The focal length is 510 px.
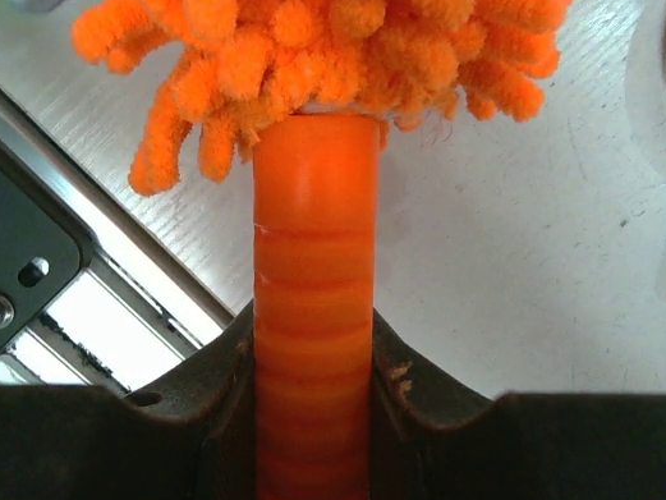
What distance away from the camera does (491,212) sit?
17.8 cm

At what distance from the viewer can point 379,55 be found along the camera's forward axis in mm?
79

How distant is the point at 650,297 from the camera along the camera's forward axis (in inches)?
7.48

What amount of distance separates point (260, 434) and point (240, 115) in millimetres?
60

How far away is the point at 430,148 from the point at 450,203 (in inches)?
0.80

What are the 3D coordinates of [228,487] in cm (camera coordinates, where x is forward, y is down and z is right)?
(6.9, 3.3, -1.4)

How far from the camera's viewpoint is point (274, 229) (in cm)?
9.1

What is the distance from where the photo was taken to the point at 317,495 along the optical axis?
0.10 metres

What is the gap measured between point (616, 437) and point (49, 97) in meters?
0.17

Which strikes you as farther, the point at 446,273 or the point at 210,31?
the point at 446,273

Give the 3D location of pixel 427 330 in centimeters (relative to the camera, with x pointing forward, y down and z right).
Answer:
(18.4, 2.9, 3.4)

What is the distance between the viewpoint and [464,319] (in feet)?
0.60

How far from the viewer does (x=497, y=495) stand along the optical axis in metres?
0.04

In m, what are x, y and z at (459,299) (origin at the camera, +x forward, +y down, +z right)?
(0.183, 0.018, 0.045)

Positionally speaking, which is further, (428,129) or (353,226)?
(428,129)

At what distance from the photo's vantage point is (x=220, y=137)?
3.40 inches

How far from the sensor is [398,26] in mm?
76

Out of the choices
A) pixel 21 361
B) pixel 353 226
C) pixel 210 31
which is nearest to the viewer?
pixel 210 31

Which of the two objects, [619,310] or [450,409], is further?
[619,310]

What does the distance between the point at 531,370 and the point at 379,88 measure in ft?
0.48

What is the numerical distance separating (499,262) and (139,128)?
0.13 meters

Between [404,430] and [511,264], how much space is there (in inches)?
5.03

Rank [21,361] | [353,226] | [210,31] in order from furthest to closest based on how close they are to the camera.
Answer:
1. [21,361]
2. [353,226]
3. [210,31]
